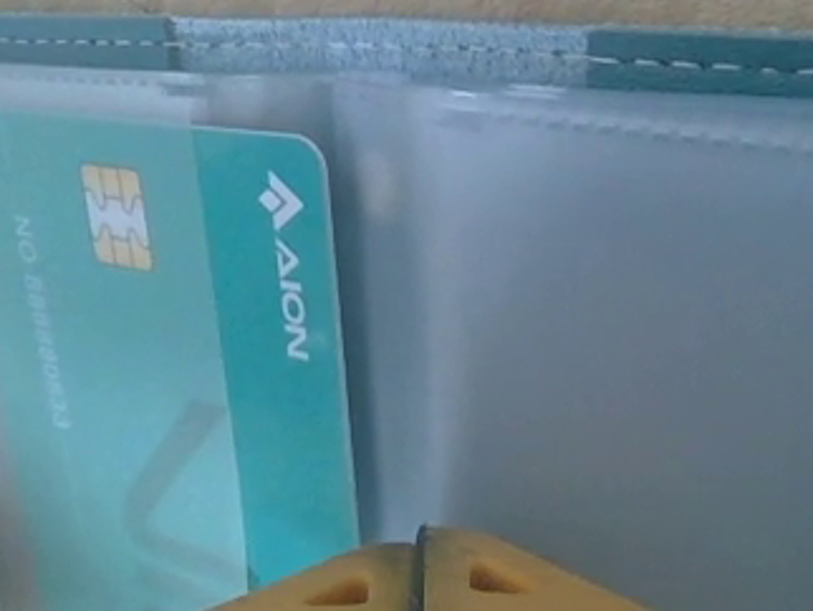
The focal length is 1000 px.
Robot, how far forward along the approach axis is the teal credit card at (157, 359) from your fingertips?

1.9 cm

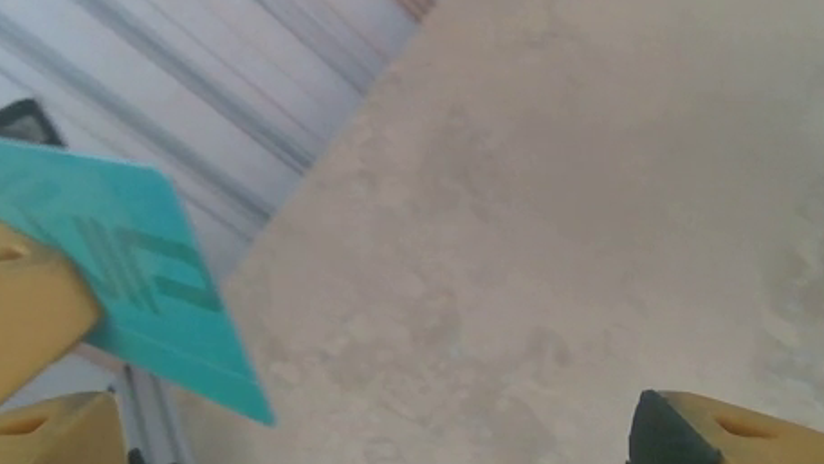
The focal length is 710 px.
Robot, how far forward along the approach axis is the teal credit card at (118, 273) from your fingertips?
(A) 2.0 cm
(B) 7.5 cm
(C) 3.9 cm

C

